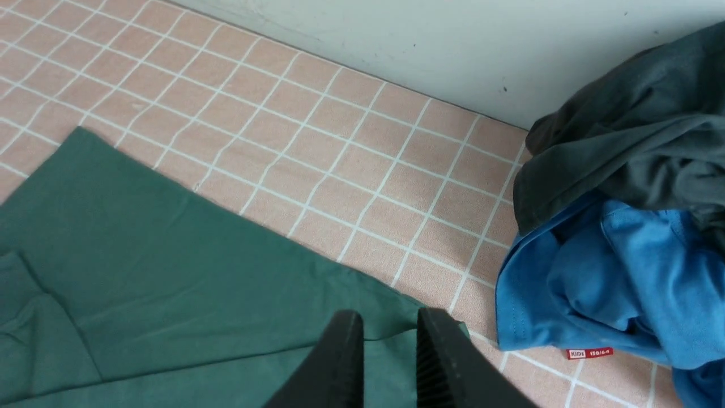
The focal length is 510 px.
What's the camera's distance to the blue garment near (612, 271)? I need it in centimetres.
29.9 cm
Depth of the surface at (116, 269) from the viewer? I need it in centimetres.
41.9 cm
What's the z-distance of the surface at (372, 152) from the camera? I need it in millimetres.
468 mm
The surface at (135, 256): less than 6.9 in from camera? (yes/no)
no
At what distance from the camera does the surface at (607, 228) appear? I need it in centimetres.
30.2 cm
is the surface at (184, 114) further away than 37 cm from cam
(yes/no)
yes
